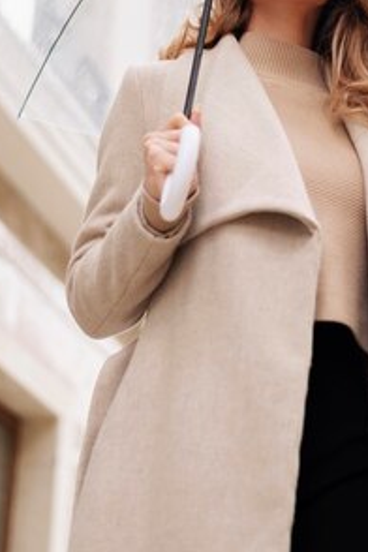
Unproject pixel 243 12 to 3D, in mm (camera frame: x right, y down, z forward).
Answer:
(117, -520, 2773)

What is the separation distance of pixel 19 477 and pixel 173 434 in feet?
15.1

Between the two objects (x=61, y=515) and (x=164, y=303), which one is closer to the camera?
(x=164, y=303)

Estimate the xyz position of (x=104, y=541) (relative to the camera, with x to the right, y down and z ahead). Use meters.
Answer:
(-0.12, 0.39, 2.14)

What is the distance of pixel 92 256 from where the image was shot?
7.75 feet

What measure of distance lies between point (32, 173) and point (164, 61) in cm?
377

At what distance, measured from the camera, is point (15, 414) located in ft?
22.1

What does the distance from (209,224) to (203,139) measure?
7.3 inches

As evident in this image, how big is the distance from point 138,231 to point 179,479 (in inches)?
15.3

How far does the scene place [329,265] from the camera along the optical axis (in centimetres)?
234

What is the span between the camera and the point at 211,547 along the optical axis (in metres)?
2.05

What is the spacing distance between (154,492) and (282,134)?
648mm

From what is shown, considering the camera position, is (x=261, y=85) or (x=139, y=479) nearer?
(x=139, y=479)

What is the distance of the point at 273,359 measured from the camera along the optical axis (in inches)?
84.0

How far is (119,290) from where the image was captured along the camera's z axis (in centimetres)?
230

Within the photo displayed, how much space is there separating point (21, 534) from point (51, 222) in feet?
4.82

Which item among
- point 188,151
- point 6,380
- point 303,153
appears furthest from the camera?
point 6,380

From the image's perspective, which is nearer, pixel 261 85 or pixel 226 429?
pixel 226 429

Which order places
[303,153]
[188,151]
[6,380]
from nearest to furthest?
[188,151] < [303,153] < [6,380]

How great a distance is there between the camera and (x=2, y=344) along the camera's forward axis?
20.3ft

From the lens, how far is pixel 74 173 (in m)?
6.52

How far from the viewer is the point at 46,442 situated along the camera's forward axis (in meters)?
6.71

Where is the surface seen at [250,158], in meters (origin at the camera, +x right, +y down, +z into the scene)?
(0.11, -0.19, 2.33)
